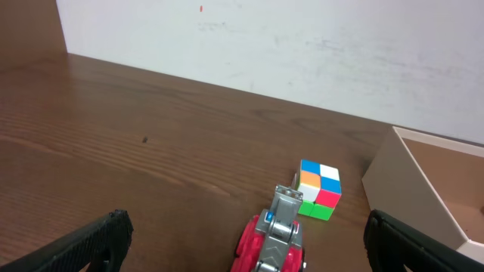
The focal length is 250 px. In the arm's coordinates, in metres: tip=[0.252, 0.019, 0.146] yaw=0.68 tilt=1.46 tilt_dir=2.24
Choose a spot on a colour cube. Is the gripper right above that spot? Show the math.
Colour cube: pixel (316, 177)
Where the gripper would land: below the image
Error right in the image ~ 0.108 m
Error up in the image ~ 0.161 m
Image right, in the arm's axes = (cos(yaw), sin(yaw)) = (cos(0.68), sin(0.68)) = (0.778, 0.629)
Image up, in the arm's axes = (-sin(yaw), cos(yaw)) = (-0.629, 0.778)
Move = error right * image right + error up * image up = 0.108 * (0.778, 0.629) + 0.161 * (-0.629, 0.778) = (-0.017, 0.193) m
New position = tip + move = (0.252, 0.019) + (-0.017, 0.193) = (0.235, 0.212) m
Distance to move = sqrt((-0.017)**2 + 0.193**2) = 0.194 m
Lined up (within 0.02 m)? 0.194 >= 0.02, so no
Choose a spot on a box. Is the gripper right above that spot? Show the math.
Box: pixel (424, 177)
Where the gripper would land: below the image
Error right in the image ~ 0.195 m
Error up in the image ~ 0.124 m
Image right, in the arm's axes = (cos(yaw), sin(yaw)) = (cos(0.68), sin(0.68)) = (0.778, 0.629)
Image up, in the arm's axes = (-sin(yaw), cos(yaw)) = (-0.629, 0.778)
Move = error right * image right + error up * image up = 0.195 * (0.778, 0.629) + 0.124 * (-0.629, 0.778) = (0.074, 0.219) m
New position = tip + move = (0.252, 0.019) + (0.074, 0.219) = (0.326, 0.238) m
Distance to move = sqrt(0.074**2 + 0.219**2) = 0.231 m
Lined up (within 0.02 m)? 0.231 >= 0.02, so no
